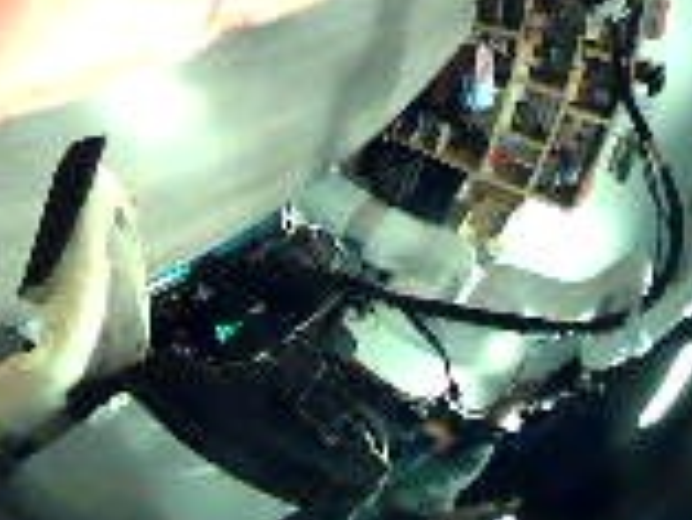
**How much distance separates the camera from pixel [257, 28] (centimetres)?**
22.9 cm

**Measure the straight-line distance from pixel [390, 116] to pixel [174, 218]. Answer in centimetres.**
40.5 cm

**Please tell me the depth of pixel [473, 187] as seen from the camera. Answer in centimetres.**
281.0 cm

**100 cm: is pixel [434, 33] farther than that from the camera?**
no

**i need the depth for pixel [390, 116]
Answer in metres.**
0.573 m

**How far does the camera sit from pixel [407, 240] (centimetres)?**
56.9 cm

